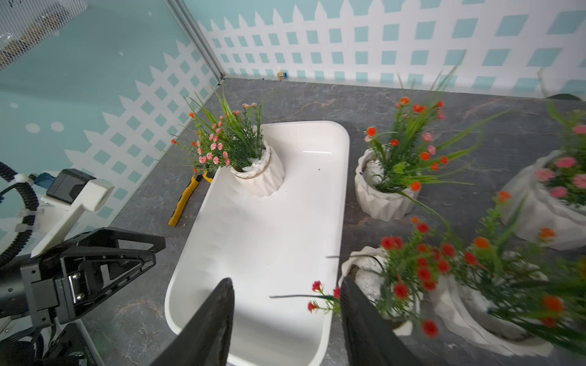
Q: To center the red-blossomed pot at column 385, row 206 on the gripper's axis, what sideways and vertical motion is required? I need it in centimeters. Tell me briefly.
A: It's 13.5 cm to the right and 7.4 cm down.
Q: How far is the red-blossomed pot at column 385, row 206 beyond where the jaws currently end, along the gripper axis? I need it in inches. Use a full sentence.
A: The approach-axis offset between the TCP and the red-blossomed pot at column 385, row 206 is 7.1 in.
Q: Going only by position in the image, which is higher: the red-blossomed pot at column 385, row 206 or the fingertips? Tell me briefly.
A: In the image, the red-blossomed pot at column 385, row 206 appears higher than the fingertips.
